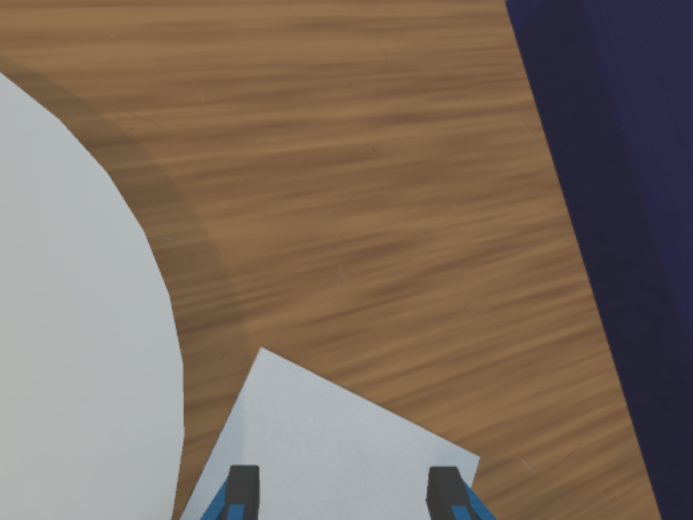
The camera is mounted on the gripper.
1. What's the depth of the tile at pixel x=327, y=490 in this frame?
19 centimeters
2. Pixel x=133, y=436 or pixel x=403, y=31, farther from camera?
pixel x=403, y=31
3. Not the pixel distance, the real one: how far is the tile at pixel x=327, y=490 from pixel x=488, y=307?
10 centimeters
